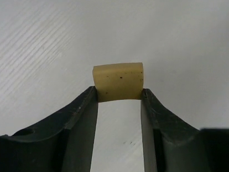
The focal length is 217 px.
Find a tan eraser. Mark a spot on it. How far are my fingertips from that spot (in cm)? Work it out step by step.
Where the fingertips would meet: pixel (118, 92), depth ≈ 14.9 cm
Tan eraser: pixel (118, 81), depth ≈ 13.7 cm
Ahead = object depth − fingertip depth = 13.7 − 14.9 = -1.2 cm
Right of the fingertips ≈ 0.0 cm
Down from the fingertips ≈ -0.8 cm
Straight-line distance = √(ahead² + right² + down²) = √((-1.2)² + 0.0² + (-0.8)²) = 1.4 cm
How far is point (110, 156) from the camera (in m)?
0.249
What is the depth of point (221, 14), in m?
0.255
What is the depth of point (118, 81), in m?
0.137
